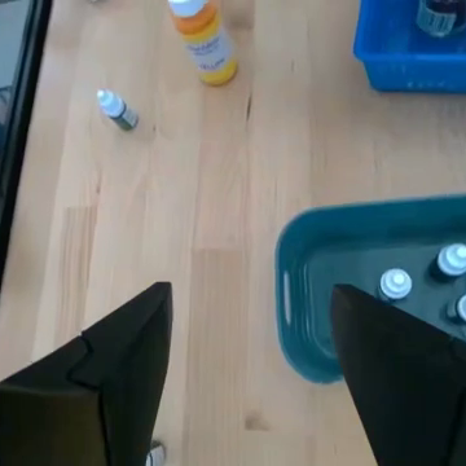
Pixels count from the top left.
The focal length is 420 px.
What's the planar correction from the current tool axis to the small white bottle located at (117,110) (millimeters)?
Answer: 98 millimeters to the left and 26 millimeters up
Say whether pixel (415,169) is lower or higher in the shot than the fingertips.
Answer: higher
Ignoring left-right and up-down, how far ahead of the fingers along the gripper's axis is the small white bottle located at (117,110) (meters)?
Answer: approximately 0.281 meters
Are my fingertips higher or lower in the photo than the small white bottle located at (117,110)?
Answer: lower
